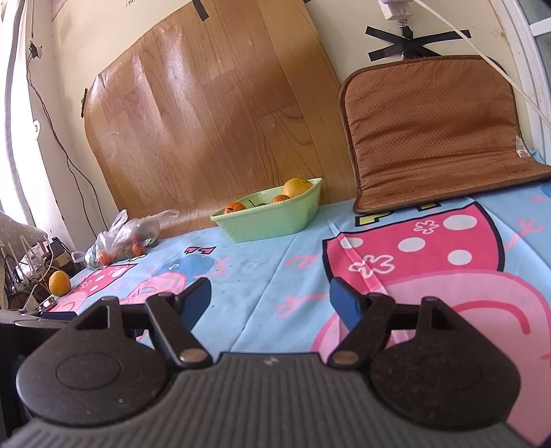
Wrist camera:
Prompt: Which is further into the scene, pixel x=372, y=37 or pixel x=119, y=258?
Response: Pixel x=119, y=258.

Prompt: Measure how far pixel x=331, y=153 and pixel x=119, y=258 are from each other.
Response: 565 mm.

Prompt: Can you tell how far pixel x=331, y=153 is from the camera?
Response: 483 mm.

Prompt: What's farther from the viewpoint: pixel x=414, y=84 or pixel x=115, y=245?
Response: Pixel x=115, y=245.

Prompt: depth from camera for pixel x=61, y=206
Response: 689 mm.

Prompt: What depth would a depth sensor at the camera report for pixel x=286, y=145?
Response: 507 mm.

